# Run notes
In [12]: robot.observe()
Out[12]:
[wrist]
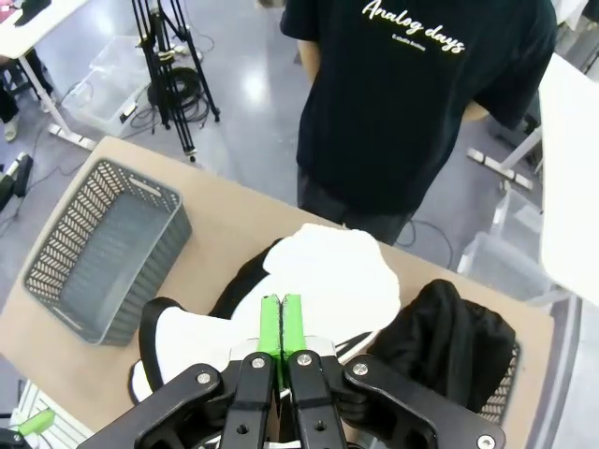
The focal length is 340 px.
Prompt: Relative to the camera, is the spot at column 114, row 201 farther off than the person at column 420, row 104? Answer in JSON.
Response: {"estimate": true}

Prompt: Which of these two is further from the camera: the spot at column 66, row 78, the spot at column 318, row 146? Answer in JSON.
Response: {"estimate": "spot at column 66, row 78"}

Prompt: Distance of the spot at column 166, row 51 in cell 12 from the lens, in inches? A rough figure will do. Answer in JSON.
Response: {"estimate_in": 45}

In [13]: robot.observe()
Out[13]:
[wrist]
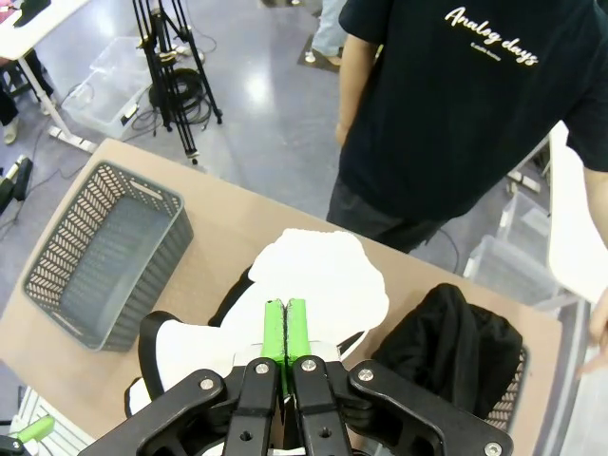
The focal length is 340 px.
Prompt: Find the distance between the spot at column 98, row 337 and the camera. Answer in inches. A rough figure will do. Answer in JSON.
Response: {"estimate_in": 22}

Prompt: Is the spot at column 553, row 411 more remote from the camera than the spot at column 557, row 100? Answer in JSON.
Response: {"estimate": true}

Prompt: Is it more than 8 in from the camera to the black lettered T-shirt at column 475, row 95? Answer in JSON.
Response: {"estimate": true}

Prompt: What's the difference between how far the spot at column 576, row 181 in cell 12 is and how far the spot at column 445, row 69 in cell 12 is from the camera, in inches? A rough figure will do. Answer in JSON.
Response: {"estimate_in": 15}

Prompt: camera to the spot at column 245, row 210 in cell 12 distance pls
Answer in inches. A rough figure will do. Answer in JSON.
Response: {"estimate_in": 27}

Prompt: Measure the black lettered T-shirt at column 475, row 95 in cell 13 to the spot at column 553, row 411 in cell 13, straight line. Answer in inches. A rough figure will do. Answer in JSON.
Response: {"estimate_in": 72}

